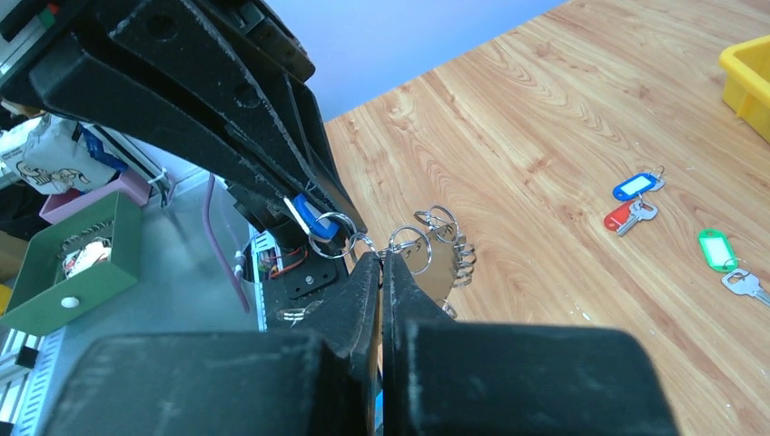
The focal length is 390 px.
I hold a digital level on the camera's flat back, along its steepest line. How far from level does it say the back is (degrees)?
about 42 deg
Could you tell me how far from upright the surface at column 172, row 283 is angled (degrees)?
about 90 deg
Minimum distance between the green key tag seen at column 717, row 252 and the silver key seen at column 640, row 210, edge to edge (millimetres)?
about 42 millimeters
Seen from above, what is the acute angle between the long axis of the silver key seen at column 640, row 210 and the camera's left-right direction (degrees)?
about 38 deg
